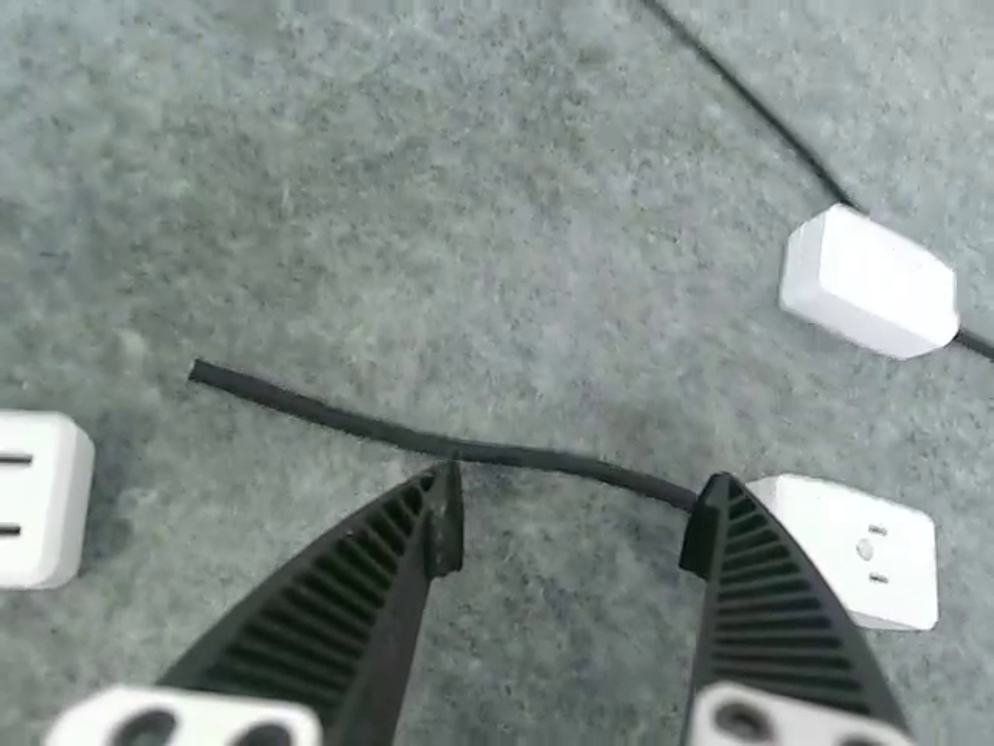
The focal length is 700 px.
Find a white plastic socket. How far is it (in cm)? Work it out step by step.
Position in the image: (47, 454)
Edge pixels: (47, 412), (47, 586)
Size in the image = 586 - 412 = 174 px
Actual size ≈ 3.0 cm
Depth = focal length * actual size / size in the image = 700 * 3.0 / 174 = 12.1 cm
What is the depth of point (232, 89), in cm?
17.8
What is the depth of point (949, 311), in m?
0.215
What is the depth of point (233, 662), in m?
0.082
